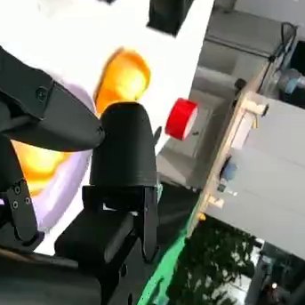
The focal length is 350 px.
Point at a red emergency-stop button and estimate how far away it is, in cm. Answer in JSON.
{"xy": [181, 119], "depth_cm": 80.9}
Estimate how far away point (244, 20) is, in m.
2.47
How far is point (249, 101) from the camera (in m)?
2.07
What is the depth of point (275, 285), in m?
5.32
